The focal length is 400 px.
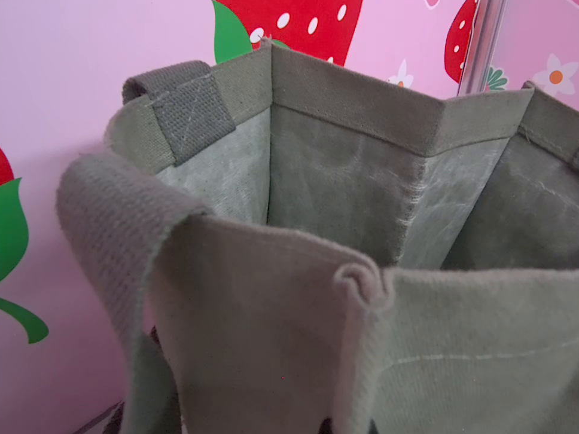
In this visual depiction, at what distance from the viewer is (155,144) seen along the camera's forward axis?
5.44 inches

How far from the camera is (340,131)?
0.179m

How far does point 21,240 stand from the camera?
0.921 feet

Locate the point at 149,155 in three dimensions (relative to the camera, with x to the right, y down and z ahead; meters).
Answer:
(-0.043, -0.018, 0.136)

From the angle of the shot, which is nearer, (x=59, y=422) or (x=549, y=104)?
(x=549, y=104)

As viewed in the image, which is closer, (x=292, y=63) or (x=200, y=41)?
(x=292, y=63)

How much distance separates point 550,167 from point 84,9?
0.281 meters

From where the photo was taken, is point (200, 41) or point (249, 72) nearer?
point (249, 72)

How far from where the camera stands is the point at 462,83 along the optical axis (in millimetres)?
634

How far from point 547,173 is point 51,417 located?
1.288 feet

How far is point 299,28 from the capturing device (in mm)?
362

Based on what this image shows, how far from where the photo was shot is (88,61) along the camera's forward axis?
262 millimetres

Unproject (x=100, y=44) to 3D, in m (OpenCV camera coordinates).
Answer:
(-0.111, -0.098, 0.261)

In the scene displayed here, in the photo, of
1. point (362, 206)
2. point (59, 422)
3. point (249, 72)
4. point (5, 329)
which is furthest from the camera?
point (59, 422)

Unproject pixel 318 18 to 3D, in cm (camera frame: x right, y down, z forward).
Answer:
(2.9, -17.5, 37.2)

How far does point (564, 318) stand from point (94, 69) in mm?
276

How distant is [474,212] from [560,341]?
0.150 m

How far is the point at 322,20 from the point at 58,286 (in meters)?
0.296

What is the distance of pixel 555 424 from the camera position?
0.380ft

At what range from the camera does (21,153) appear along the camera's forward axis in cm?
26.1

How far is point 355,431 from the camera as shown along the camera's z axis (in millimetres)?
72

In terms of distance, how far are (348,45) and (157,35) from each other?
0.207 meters

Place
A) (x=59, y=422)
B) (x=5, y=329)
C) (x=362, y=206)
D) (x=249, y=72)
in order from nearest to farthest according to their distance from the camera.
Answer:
(x=249, y=72) < (x=362, y=206) < (x=5, y=329) < (x=59, y=422)
